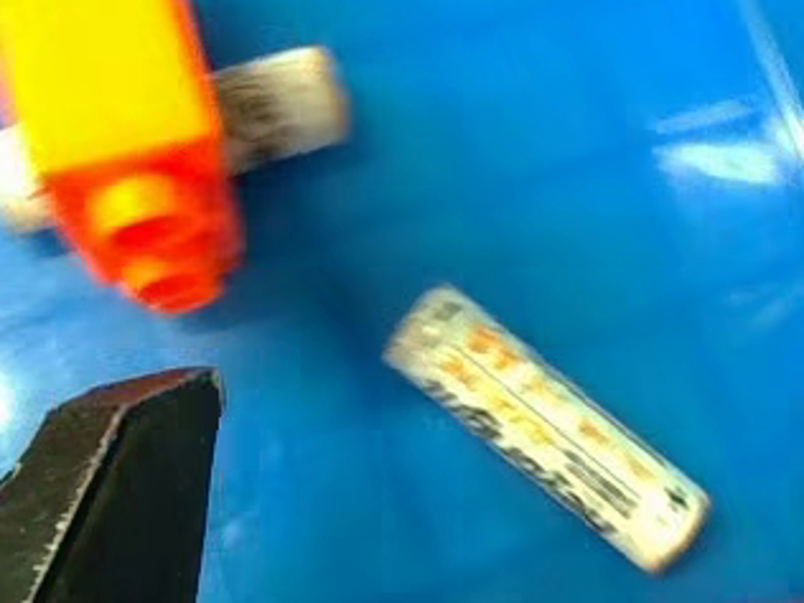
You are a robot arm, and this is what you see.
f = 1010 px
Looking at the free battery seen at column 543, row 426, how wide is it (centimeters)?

Best guess: 1.4 cm.

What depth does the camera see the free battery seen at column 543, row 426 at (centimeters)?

Estimated at 13.4 cm.

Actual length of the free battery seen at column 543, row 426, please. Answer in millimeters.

Looks like 50 mm.

